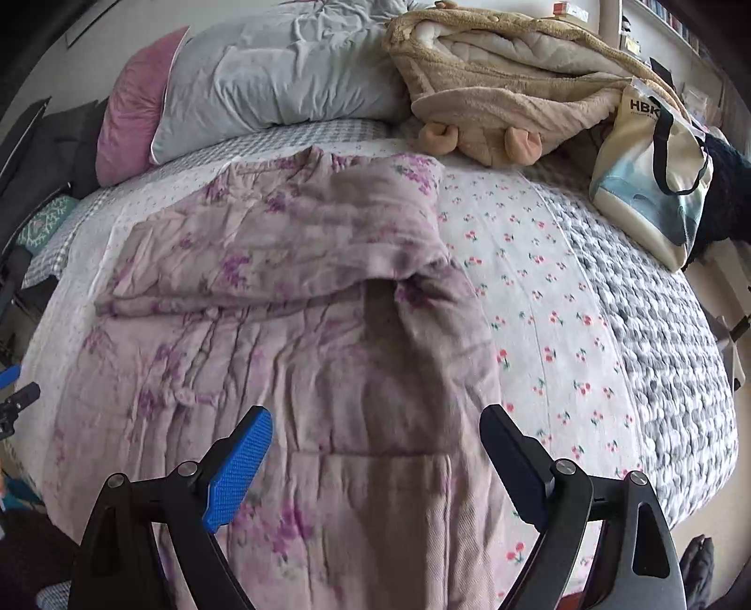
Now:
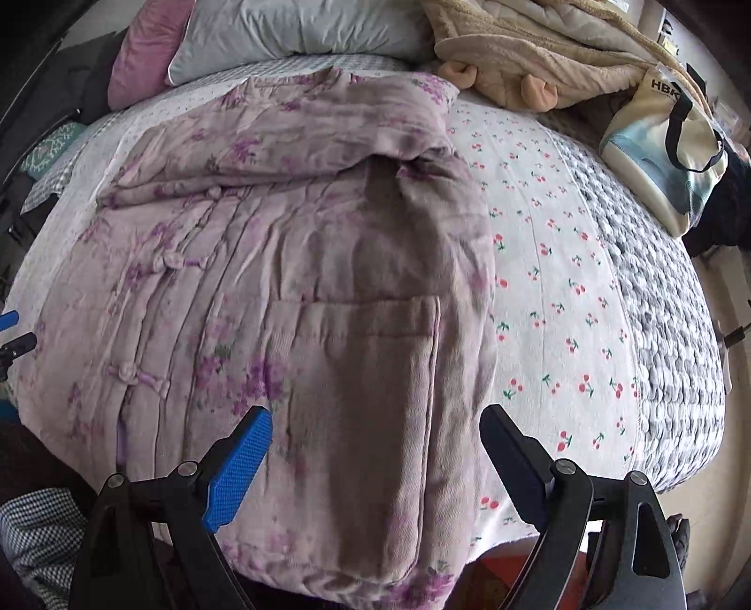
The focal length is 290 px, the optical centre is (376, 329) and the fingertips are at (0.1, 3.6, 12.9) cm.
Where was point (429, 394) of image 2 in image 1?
[445, 541]
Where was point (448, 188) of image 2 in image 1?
[449, 316]
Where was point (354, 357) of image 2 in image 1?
[376, 506]
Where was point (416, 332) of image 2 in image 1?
[429, 490]
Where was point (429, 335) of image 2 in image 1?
[442, 492]
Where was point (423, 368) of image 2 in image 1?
[438, 520]
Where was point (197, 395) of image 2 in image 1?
[236, 534]
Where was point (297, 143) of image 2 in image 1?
[287, 266]
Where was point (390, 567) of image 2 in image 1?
out of view
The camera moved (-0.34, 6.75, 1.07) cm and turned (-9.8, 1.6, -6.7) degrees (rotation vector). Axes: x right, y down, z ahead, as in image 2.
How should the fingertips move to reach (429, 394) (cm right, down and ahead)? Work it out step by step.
Same point in image 1: (445, 541)
Lens distortion: too large to triangulate
Estimated depth: about 13.9 cm
Right of the camera = (x - centre x) * depth / focal length = (429 - 376) * 13.9 / 290 = 2.5 cm
Down from the camera = (y - centre y) * depth / focal length = (394 - 329) * 13.9 / 290 = 3.1 cm
From the fingertips = (right, down, depth) - fingertips = (2.5, 3.1, 13.9) - (0.1, 3.6, 12.9) = (2.4, -0.5, 1.0) cm
If I closed now, would that point be between the fingertips? maybe
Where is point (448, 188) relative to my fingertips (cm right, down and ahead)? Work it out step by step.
Same point in image 1: (449, 316)
Lens distortion: too large to triangulate
Estimated depth: about 19.5 cm
Right of the camera: about 5.4 cm
Down from the camera: about -10.6 cm
From the fingertips = (right, down, depth) - fingertips = (5.4, -10.6, 19.5) - (0.1, 3.6, 12.9) = (5.3, -14.2, 6.6) cm
If I closed now, would that point be between the fingertips? no
